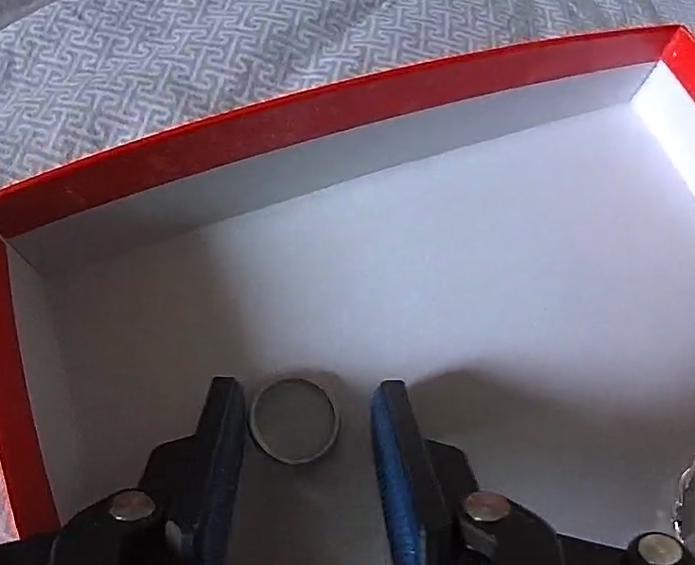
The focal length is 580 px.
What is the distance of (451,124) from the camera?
0.484ft

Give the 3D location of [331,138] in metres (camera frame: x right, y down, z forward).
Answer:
(-0.004, -0.033, 0.132)

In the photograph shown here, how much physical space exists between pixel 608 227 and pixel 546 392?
0.184 feet

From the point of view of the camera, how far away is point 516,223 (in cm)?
15.4

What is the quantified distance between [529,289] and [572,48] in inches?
2.58

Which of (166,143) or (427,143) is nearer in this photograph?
(166,143)

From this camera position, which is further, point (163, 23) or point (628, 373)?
point (163, 23)

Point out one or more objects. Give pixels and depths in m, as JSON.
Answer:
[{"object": "small round silver disc", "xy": [295, 421], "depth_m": 0.125}]

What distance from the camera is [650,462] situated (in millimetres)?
132

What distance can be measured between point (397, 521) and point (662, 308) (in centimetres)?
11.1

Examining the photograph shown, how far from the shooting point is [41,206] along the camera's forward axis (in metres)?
0.106

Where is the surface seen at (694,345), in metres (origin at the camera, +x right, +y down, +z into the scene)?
(0.102, 0.020, 0.148)

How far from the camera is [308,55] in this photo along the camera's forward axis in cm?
17.1

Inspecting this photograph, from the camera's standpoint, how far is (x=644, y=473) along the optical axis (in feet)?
0.427

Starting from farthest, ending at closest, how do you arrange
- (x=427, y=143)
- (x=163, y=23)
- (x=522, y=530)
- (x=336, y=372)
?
(x=163, y=23), (x=427, y=143), (x=336, y=372), (x=522, y=530)

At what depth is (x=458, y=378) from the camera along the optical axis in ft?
0.441

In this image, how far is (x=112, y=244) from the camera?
128 mm

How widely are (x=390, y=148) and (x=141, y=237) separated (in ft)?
0.217
